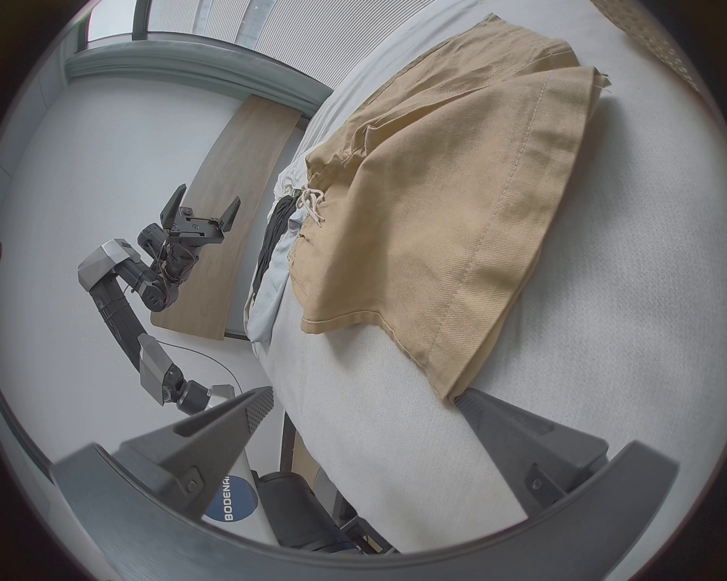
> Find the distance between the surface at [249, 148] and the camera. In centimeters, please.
Around 85.4 cm.
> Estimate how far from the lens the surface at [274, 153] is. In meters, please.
Around 0.930 m.
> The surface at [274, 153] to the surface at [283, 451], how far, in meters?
The distance is about 1.917 m.
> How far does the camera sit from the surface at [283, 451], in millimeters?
Looks like 1069 mm.
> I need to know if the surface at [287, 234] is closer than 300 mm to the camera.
no
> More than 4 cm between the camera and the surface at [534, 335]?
yes
